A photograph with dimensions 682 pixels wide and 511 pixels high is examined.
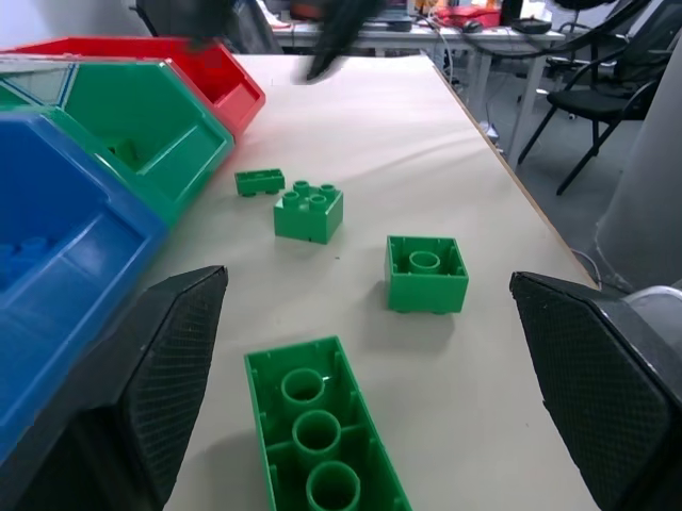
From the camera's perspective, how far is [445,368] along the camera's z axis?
0.160m

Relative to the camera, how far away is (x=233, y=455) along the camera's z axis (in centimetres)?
12.8

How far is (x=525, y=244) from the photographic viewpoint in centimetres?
22.9

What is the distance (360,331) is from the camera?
17.6cm

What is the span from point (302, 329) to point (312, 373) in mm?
54

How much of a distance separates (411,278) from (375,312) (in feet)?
0.083

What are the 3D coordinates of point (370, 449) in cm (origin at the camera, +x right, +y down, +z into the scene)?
(0.8, 4.9, 10.5)

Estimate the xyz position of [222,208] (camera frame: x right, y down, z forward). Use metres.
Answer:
(-0.074, -0.030, 0.264)

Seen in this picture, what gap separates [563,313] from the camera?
0.265 feet

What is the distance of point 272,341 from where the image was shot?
0.560ft

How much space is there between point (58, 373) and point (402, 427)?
0.103 metres

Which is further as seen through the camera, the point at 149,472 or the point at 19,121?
the point at 19,121

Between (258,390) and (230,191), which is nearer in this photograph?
(258,390)

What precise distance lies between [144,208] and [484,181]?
0.221 meters

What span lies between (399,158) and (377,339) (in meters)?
0.194

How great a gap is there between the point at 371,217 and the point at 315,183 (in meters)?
0.058

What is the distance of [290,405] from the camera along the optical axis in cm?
11.6

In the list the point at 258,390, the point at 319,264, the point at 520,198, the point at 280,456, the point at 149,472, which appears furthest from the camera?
the point at 520,198

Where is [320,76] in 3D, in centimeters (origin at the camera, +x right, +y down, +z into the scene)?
(-1.2, -10.8, 25.2)

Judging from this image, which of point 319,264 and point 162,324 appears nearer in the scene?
point 162,324

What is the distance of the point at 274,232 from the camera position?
237mm

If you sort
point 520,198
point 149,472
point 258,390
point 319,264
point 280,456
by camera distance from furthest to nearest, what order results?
point 520,198, point 319,264, point 258,390, point 280,456, point 149,472

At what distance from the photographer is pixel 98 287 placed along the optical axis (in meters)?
0.137
